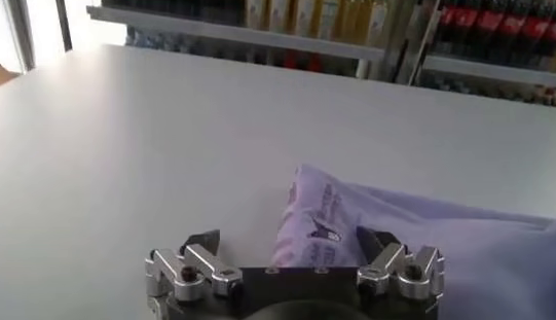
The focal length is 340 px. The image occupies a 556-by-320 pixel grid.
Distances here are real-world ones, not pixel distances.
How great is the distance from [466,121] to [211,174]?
371 mm

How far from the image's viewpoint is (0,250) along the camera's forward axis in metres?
0.21

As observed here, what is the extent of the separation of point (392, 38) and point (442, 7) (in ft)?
0.50

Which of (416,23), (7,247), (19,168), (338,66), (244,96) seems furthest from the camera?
(338,66)

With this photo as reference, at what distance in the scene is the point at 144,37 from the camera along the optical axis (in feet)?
3.89

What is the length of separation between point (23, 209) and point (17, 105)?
16.9 centimetres

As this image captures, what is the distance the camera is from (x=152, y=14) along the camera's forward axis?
3.130 feet

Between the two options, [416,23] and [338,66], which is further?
[338,66]

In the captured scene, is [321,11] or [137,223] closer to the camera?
[137,223]

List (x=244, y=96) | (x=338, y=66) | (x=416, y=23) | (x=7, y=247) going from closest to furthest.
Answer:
1. (x=7, y=247)
2. (x=244, y=96)
3. (x=416, y=23)
4. (x=338, y=66)

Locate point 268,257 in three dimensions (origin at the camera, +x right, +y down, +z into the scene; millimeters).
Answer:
(-7, 68, 238)

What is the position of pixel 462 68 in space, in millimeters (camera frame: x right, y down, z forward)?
(568, -281, 1033)

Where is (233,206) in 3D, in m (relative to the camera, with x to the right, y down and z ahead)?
(-0.036, 0.037, 0.274)

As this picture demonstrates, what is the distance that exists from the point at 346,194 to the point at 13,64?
6.740 ft

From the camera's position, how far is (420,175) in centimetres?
34.8

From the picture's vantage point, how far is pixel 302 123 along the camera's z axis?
1.317ft

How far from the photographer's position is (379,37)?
3.276ft

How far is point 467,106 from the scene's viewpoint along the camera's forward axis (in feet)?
1.70

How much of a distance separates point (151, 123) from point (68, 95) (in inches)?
4.60

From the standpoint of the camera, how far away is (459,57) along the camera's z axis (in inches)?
40.93

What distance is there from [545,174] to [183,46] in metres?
1.07

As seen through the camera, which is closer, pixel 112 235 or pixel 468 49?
pixel 112 235

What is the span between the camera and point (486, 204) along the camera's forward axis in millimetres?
324
